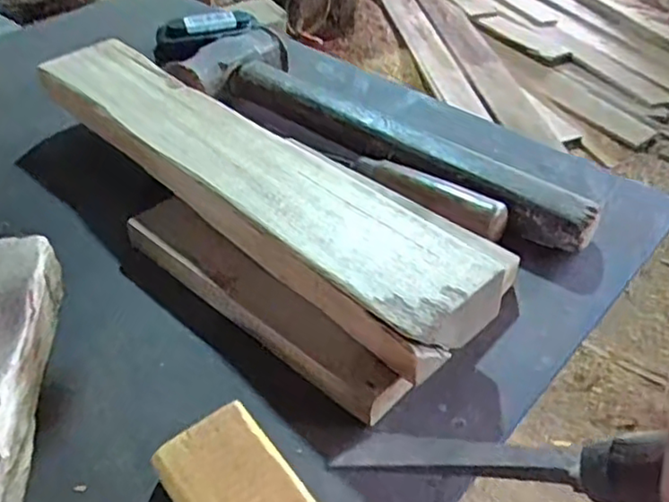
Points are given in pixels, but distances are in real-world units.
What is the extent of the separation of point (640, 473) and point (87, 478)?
0.248m

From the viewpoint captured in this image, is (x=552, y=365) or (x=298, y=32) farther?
(x=298, y=32)

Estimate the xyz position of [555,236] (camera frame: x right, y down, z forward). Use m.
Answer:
(0.144, -0.010, 0.425)

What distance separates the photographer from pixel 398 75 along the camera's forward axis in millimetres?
2198

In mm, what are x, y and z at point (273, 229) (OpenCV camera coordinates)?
(-34, -12, 367)

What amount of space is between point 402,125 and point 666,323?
115.4 centimetres

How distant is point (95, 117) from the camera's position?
0.476 metres

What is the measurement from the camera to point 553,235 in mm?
425

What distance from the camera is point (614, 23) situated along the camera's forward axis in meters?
2.346

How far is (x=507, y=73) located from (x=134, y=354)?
77.65 inches

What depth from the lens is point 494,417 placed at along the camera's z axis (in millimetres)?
346

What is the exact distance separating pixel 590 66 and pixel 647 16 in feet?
1.548

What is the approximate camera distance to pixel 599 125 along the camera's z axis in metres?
1.975

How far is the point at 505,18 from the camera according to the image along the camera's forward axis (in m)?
2.335

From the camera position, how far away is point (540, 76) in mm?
2147

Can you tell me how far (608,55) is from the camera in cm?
219.3

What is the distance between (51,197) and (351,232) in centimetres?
24.5

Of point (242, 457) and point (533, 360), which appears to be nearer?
point (242, 457)

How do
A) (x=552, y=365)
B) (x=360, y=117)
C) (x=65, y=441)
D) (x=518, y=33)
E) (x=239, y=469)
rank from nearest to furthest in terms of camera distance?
(x=239, y=469), (x=65, y=441), (x=552, y=365), (x=360, y=117), (x=518, y=33)

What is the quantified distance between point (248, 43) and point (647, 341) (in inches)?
45.45

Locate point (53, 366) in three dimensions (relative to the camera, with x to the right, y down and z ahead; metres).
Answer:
(-0.158, 0.065, 0.366)

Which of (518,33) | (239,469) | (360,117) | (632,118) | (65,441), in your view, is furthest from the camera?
(518,33)
